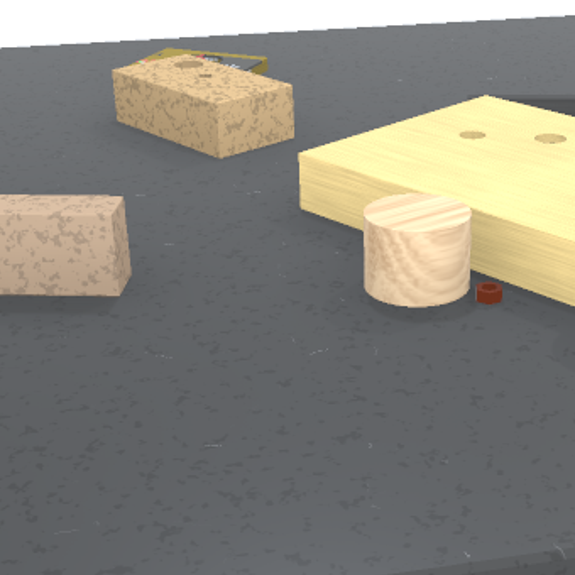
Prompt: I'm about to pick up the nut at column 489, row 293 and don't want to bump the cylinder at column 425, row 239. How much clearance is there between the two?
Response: ~0.004 metres.

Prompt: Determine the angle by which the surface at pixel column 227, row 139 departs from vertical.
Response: ~1°.

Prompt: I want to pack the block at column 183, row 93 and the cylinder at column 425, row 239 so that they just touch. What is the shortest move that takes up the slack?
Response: ~0.164 metres.

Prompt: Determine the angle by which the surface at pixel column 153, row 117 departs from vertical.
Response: ~0°.

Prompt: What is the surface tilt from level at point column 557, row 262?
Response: ~90°.

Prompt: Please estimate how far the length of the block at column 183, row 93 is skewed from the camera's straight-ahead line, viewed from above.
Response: ~39°.

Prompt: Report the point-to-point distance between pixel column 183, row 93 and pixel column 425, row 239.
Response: ~0.230 metres.

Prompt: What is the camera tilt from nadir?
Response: ~66°.

